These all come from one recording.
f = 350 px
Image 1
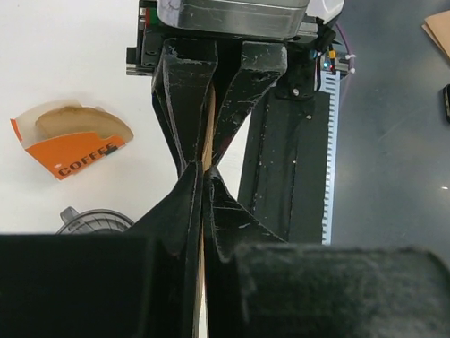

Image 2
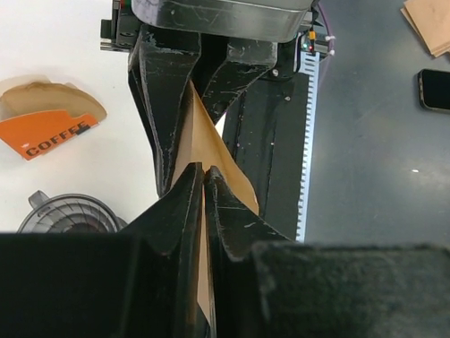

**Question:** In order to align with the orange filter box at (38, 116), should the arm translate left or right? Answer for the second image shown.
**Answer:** Left.

